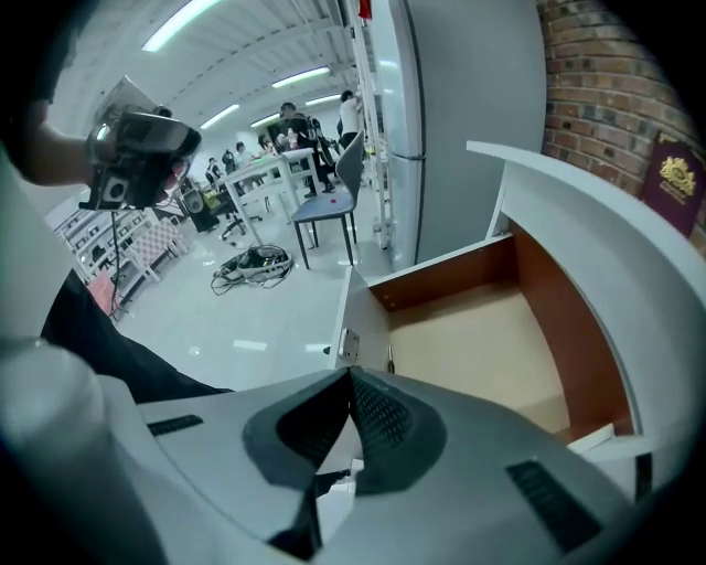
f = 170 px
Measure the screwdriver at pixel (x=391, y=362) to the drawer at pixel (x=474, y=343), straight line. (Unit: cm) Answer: Estimated: 15.3 centimetres.
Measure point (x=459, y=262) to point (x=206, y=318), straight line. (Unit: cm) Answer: Estimated: 155.5 centimetres.
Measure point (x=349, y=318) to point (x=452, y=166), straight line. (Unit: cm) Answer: Estimated: 56.1 centimetres.
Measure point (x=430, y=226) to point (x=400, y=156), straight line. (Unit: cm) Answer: Estimated: 27.4 centimetres.
